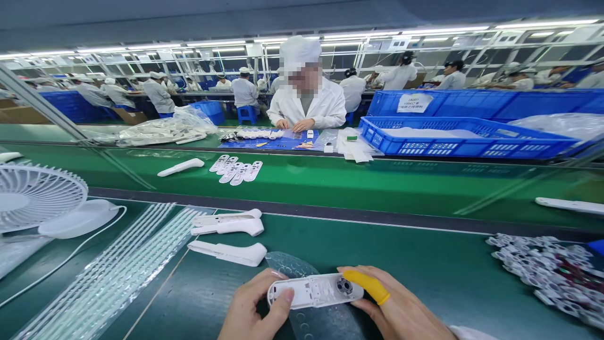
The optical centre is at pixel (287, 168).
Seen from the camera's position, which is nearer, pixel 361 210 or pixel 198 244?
pixel 198 244

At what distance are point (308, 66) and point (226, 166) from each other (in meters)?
0.733

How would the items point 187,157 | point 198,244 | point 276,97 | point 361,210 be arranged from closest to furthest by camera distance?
point 198,244 → point 361,210 → point 187,157 → point 276,97

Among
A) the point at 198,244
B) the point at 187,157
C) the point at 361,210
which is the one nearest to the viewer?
the point at 198,244

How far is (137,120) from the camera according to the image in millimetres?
3362

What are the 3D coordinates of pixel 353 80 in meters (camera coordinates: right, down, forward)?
(1.082, -1.911, 2.382)

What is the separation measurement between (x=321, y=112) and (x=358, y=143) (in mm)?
397

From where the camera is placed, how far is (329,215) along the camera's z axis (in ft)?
1.087

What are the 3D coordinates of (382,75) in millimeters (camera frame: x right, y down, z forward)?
(1548, -1995, 2350)

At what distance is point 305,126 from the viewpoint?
0.846 m

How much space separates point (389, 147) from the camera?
0.557m

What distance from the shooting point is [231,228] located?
0.957 feet

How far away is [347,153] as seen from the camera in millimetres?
587

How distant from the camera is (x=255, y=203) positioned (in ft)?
1.237

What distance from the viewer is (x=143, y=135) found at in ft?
2.234

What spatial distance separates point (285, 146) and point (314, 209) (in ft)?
1.400

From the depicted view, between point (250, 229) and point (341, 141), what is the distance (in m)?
0.628

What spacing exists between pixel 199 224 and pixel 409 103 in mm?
1940

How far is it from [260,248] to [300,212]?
12.5 centimetres

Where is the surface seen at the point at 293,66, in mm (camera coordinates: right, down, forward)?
(32, -639, 685)

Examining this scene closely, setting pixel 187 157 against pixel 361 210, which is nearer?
pixel 361 210

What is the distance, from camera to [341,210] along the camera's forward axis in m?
0.345
